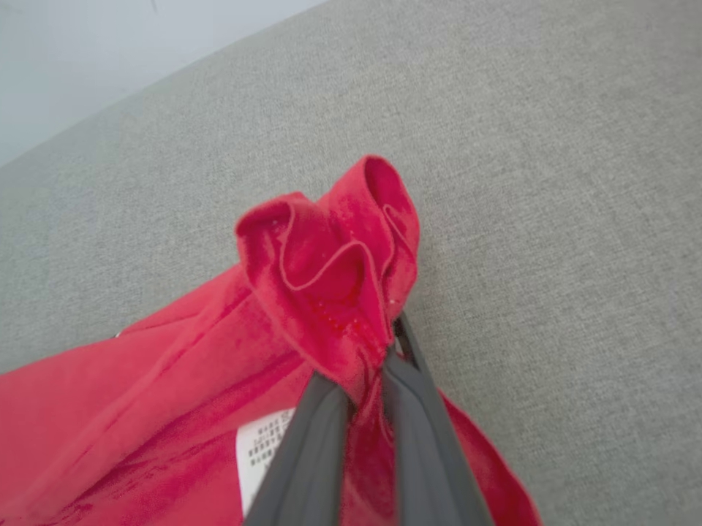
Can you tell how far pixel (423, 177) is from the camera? ~17.5 centimetres.
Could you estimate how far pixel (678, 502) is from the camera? ~9.5 centimetres.
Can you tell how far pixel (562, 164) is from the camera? ~15.7 centimetres.
